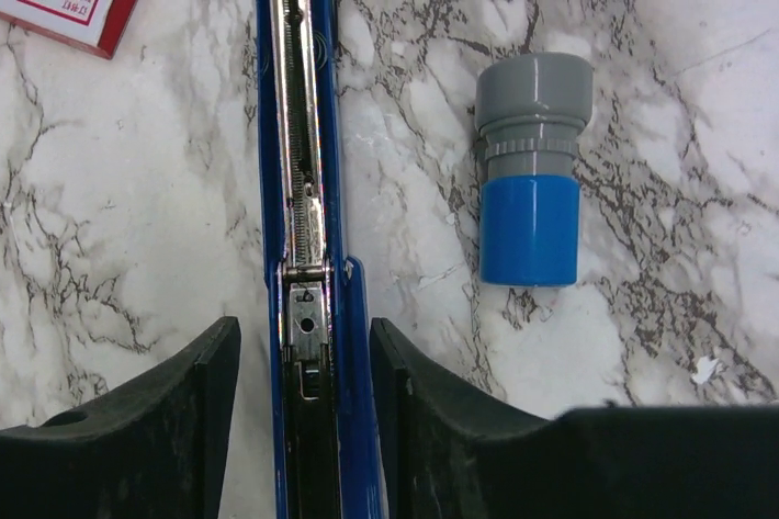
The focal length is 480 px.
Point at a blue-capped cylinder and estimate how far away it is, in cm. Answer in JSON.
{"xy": [532, 87], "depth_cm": 13.2}
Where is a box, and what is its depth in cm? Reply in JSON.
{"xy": [83, 22], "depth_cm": 17.5}
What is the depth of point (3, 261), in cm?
18.4
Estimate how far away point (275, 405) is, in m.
0.149
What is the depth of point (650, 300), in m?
0.151
